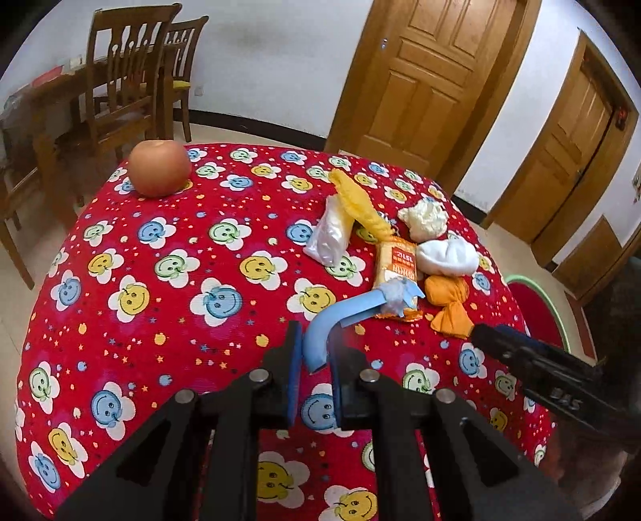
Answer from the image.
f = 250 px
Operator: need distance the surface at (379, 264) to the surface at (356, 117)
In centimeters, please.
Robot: 173.5 cm.
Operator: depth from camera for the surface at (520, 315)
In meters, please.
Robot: 0.240 m.
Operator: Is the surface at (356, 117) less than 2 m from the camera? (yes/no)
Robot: Yes.
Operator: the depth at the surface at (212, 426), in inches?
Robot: 2.5 in.
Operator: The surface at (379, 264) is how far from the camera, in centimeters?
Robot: 21.1 cm.
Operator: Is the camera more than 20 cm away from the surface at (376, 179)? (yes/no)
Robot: Yes.
